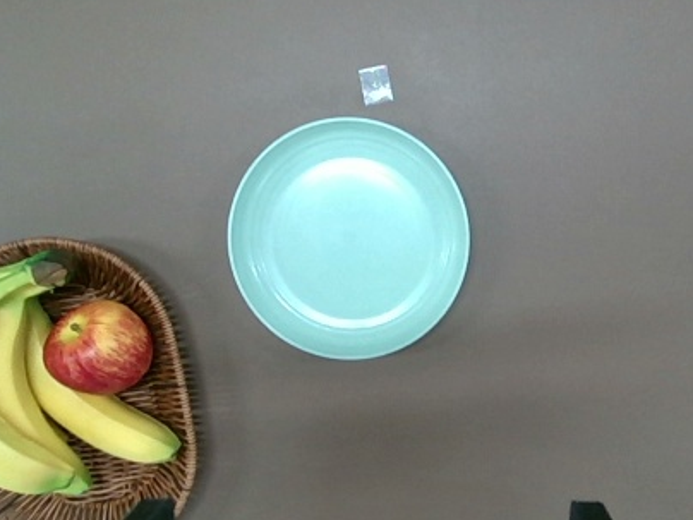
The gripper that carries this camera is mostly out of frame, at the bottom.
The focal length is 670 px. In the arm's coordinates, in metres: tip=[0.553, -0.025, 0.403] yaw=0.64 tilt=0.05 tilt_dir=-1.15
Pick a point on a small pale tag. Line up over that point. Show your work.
Small pale tag: pixel (374, 84)
Where the gripper would land: (409, 273)
Error right in the picture ≈ -0.025 m
Error up in the picture ≈ 0.157 m
Picture right, in the arm's axes = (cos(yaw), sin(yaw)) = (cos(0.64), sin(0.64)) = (0.802, 0.597)
Picture up, in the arm's axes = (-sin(yaw), cos(yaw)) = (-0.597, 0.802)
Move = error right × picture right + error up × picture up = -0.025 × (0.802, 0.597) + 0.157 × (-0.597, 0.802) = (-0.114, 0.111) m
New position = tip + move = (0.553, -0.025) + (-0.114, 0.111) = (0.439, 0.086) m
Length of the move = √((-0.114)² + 0.111²) = 0.159 m
Already lined up (within 0.02 m)? 0.159 ≥ 0.02, so no
